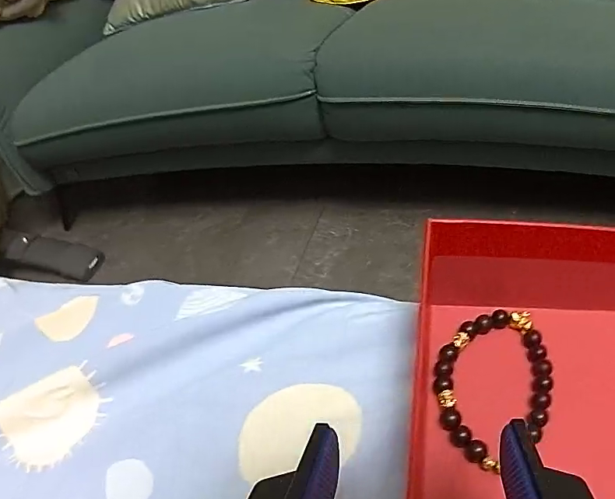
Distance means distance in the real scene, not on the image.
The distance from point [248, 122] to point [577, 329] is 63 cm.
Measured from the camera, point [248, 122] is 74 cm away.
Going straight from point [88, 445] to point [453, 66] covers 61 cm.
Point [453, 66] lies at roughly 61 cm from the camera.
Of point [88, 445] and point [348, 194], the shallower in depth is point [88, 445].
